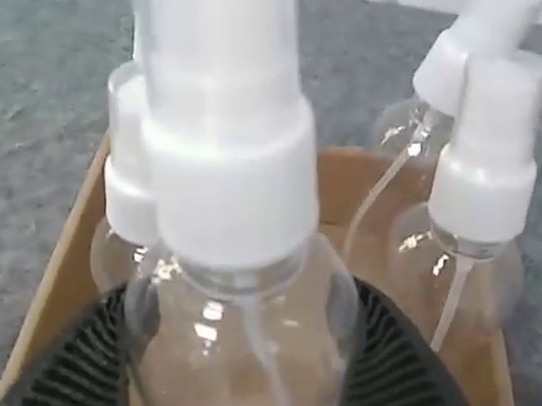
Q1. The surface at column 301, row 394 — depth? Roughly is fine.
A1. approximately 4 inches

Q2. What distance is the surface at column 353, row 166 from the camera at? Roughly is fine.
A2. approximately 9 inches

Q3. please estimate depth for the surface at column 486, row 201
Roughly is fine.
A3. approximately 5 inches

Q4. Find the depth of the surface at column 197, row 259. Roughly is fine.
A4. approximately 3 inches

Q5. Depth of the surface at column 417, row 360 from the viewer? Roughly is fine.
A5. approximately 4 inches

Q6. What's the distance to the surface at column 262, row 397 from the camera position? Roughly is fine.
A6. approximately 4 inches

